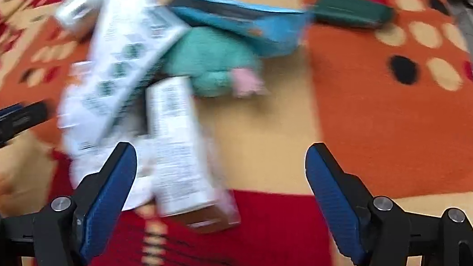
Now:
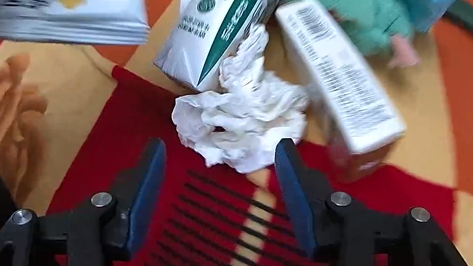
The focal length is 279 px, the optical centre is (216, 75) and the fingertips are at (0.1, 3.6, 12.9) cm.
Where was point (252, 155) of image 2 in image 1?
[134, 195]
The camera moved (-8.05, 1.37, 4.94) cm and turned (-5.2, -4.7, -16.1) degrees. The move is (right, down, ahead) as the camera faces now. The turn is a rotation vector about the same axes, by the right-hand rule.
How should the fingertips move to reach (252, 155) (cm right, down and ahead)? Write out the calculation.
In image 1: (134, 195)
Lens distortion: too large to triangulate
Depth by eye ≈ 14.3 cm
Right of the camera = (x - centre x) * depth / focal length = (252 - 216) * 14.3 / 279 = 1.8 cm
Down from the camera = (y - centre y) * depth / focal length = (155 - 75) * 14.3 / 279 = 4.1 cm
From the fingertips = (right, down, depth) - fingertips = (1.8, 4.1, 14.3) - (0.1, 3.6, 12.9) = (1.7, 0.5, 1.4) cm
Between the fingers? maybe
